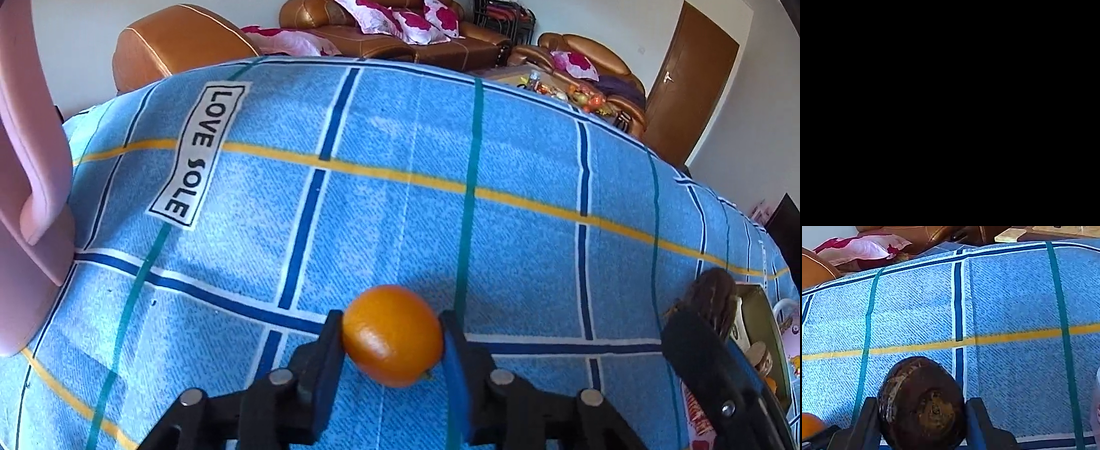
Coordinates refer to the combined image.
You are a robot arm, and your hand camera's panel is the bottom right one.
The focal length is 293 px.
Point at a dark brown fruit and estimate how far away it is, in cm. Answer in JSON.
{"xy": [922, 416], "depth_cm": 10.5}
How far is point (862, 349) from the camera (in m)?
0.238
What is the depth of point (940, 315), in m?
0.226
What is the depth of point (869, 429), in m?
0.095
